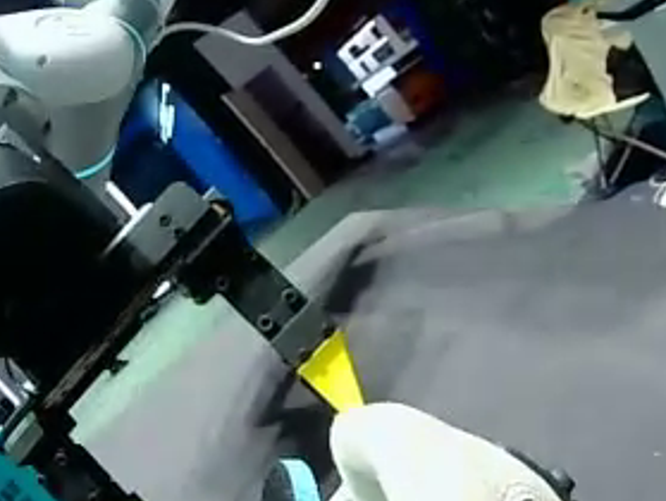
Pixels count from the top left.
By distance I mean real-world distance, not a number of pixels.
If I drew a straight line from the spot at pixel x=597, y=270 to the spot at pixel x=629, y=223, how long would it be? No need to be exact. 5 cm
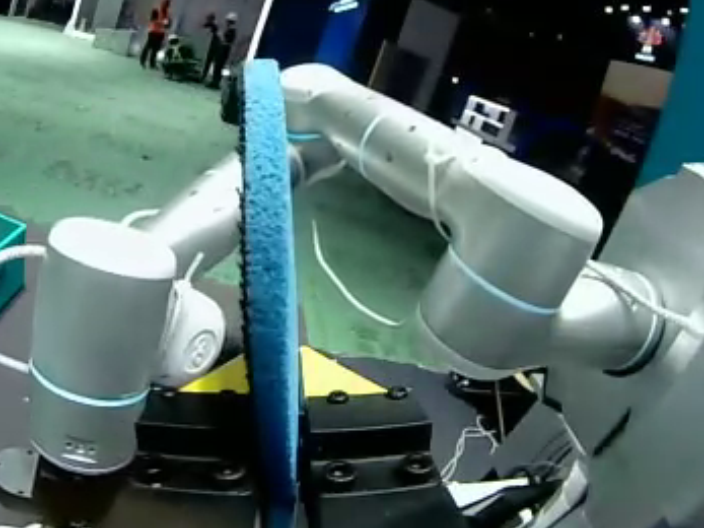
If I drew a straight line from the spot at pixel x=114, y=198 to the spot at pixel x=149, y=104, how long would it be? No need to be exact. 270 cm
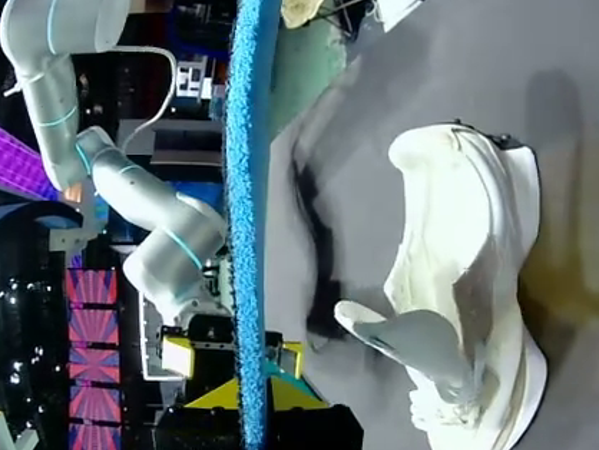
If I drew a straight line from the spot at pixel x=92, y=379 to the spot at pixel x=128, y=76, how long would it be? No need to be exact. 644 cm
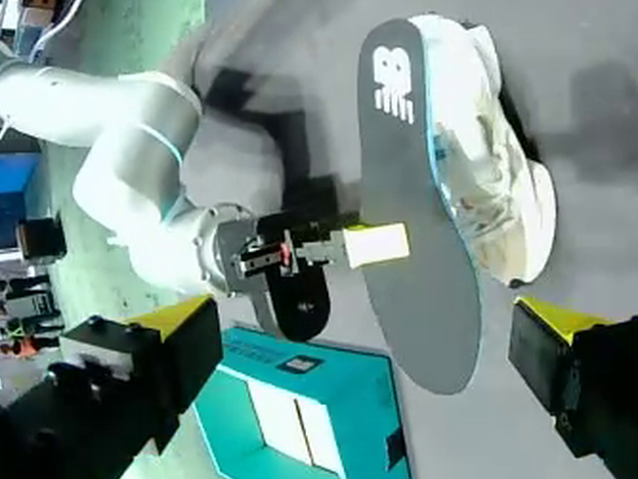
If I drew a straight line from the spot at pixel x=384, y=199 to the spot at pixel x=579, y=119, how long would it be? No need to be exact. 24 cm
